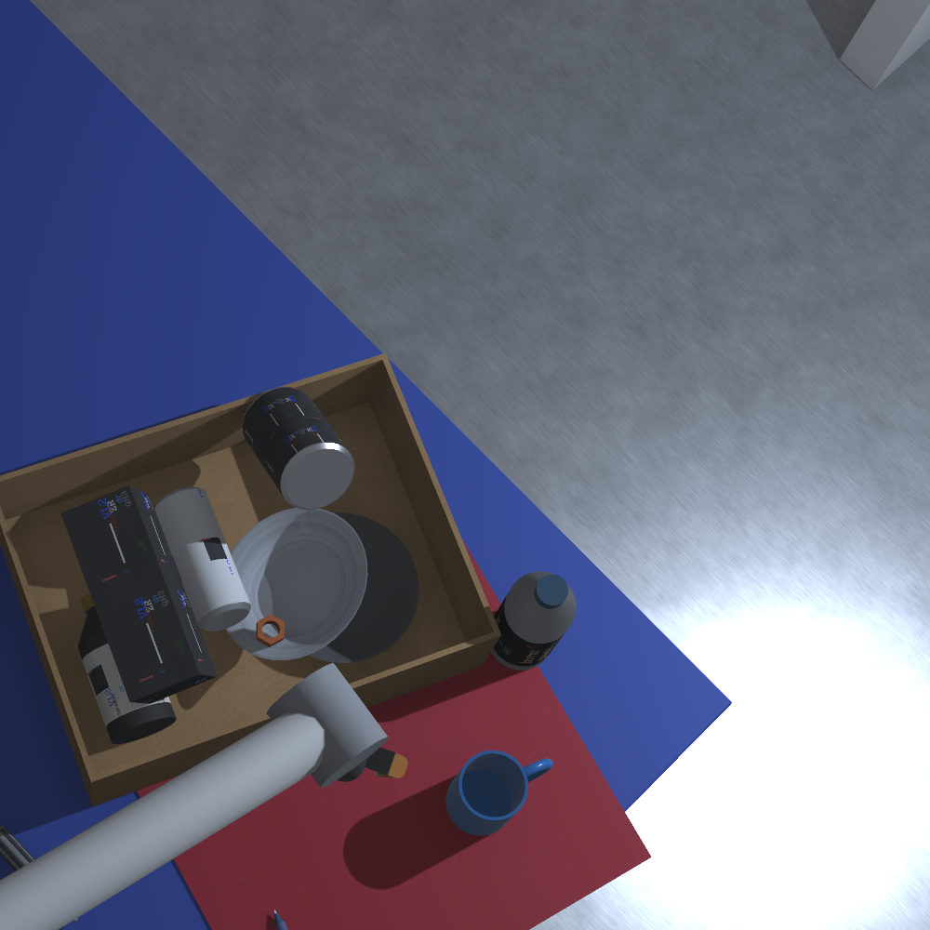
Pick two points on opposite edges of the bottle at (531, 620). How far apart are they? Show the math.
Real size ≈ 6.4 cm
Edges: (503, 601), (559, 639)
Size in pixels = √((559 − 503)² + (639 − 601)²) = 68 px
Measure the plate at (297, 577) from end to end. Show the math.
Real size ≈ 15.1 cm
Edges: (293, 659), (302, 509)
Size in pixels = √((302 − 293)² + (659 − 509)²) = 150 px
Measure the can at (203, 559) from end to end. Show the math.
Real size ≈ 14.1 cm
Edges: (177, 489), (228, 627)
Size in pixels = √((228 − 177)² + (627 − 489)²) = 147 px
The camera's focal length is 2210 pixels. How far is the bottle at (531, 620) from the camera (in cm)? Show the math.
Depth = focal length × real size ÷ size in pixels = 2210 × 6.4 ÷ 68 = 208.0 cm
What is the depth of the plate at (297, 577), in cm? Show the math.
Depth = focal length × real size ÷ size in pixels = 2210 × 15.1 ÷ 150 = 222.5 cm
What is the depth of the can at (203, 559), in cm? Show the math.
Depth = focal length × real size ÷ size in pixels = 2210 × 14.1 ÷ 147 = 212.0 cm
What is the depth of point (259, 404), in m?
2.10
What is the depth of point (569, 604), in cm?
207.1
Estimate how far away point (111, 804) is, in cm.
208.5
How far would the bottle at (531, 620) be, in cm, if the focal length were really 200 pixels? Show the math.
Depth = focal length × real size ÷ size in pixels = 200 × 6.4 ÷ 68 = 18.8 cm
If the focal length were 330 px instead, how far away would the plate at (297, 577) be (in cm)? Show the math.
Depth = focal length × real size ÷ size in pixels = 330 × 15.1 ÷ 150 = 33.2 cm
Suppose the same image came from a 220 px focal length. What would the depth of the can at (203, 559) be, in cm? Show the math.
Depth = focal length × real size ÷ size in pixels = 220 × 14.1 ÷ 147 = 21.1 cm
